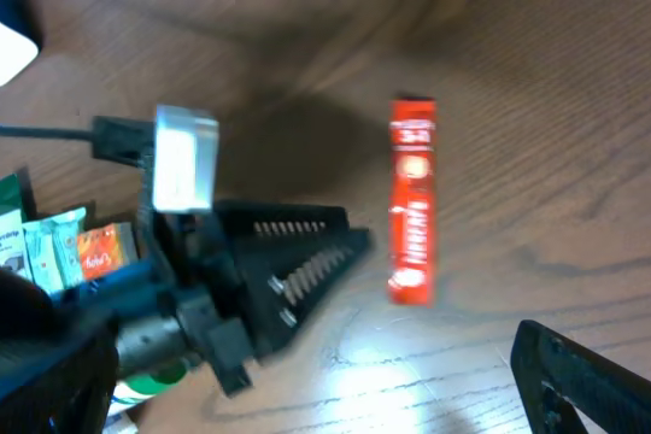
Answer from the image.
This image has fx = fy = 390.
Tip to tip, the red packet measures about 16 centimetres.
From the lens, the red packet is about 31 centimetres away.
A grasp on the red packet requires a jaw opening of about 3 centimetres.
